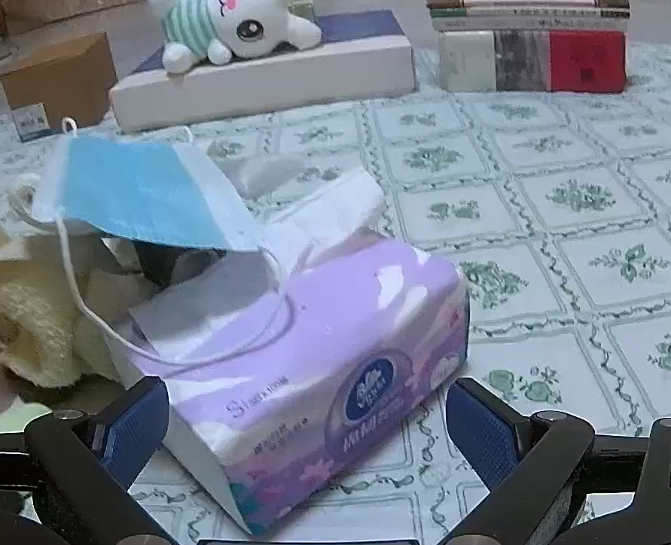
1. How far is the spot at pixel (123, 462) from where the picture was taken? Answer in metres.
0.099 m
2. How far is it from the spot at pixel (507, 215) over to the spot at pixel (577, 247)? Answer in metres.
0.060 m
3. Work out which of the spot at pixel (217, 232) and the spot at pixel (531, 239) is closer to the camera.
The spot at pixel (217, 232)
